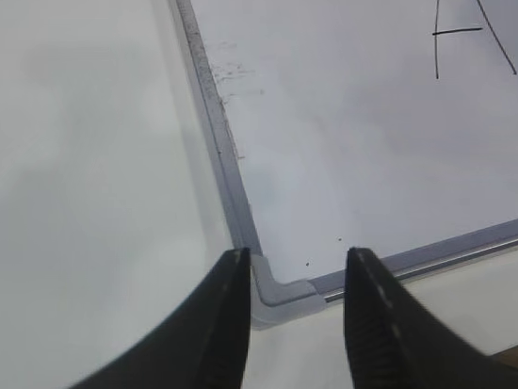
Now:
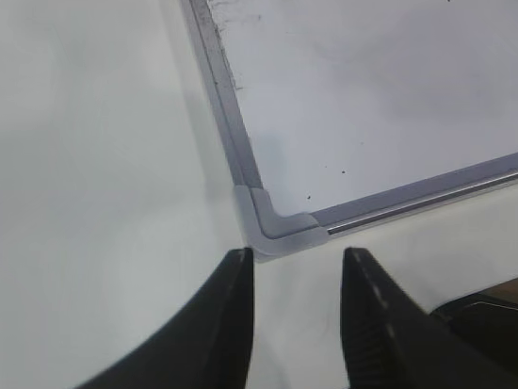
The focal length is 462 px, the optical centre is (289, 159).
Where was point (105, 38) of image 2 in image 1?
[116, 109]
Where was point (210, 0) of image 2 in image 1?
[216, 75]
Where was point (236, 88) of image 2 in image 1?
[238, 157]
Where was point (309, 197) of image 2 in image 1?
[308, 263]
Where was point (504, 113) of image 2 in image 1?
[493, 183]
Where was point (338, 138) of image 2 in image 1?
[335, 206]
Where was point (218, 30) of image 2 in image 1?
[223, 103]
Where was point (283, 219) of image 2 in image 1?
[281, 287]
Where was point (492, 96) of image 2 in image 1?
[481, 167]
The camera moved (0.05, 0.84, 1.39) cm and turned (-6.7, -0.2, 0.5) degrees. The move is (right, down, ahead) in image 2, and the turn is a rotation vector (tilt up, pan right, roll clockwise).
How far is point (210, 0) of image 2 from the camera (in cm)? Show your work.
In image 1: (216, 75)
Lens distortion: small
With the camera's turn undone = (216, 75) rotated by (6.7, 0.2, -0.5) degrees = (215, 18)
Shift in y = 18 - 0 = 18 px
Pixels from centre = 18 - 159 = -141 px
Depth = (focal length * move down - pixels from centre * move ahead) / shift = (462 * 0.84 - (-141) * 1.39) / 18 = (388.08 - (-195.99)) / 18 = 584.07 / 18 = 32.4 cm
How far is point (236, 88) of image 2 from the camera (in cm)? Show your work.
In image 1: (238, 157)
Lens distortion: small
With the camera's turn undone = (238, 157) rotated by (6.7, 0.2, -0.5) degrees = (239, 103)
Shift in y = 103 - 88 = 15 px
Pixels from centre = 103 - 159 = -56 px
Depth = (focal length * move down - pixels from centre * move ahead) / shift = (462 * 0.84 - (-56) * 1.39) / 15 = (388.08 - (-77.84)) / 15 = 465.92 / 15 = 31.1 cm
